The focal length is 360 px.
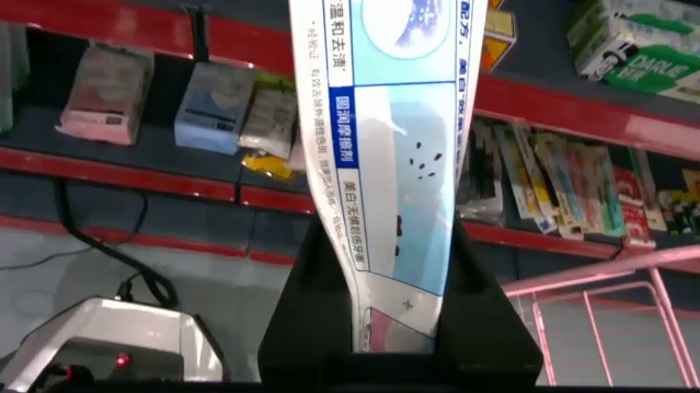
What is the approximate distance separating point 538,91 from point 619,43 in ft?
0.279

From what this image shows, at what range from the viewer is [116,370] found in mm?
817

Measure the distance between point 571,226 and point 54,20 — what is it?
0.942 meters

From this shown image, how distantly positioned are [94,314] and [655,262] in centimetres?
109.3

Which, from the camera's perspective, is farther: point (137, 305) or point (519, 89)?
point (137, 305)

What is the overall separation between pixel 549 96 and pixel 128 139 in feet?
2.334

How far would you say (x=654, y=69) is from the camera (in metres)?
0.387

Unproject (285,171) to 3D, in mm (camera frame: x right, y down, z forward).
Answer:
(-136, -51, 746)

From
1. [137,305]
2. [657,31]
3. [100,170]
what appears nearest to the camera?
[657,31]

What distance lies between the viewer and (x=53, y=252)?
1.066 meters

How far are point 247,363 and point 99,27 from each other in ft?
3.321

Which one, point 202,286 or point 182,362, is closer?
point 182,362

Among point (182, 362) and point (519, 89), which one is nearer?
point (519, 89)

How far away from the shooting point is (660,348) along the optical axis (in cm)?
135.2

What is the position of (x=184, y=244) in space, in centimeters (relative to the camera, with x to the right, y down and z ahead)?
(-50.1, 14.6, 108.3)

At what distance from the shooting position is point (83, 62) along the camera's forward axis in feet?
2.326

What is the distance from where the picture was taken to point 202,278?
1.135 metres

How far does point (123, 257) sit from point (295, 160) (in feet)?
2.342

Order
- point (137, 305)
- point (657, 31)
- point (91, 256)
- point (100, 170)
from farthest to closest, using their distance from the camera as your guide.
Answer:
point (91, 256) → point (137, 305) → point (100, 170) → point (657, 31)

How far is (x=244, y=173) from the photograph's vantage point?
0.741 m

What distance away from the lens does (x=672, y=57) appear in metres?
0.374

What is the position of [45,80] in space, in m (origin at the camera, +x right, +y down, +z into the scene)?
(-0.610, -0.233, 0.717)

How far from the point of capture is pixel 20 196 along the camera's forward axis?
3.278ft
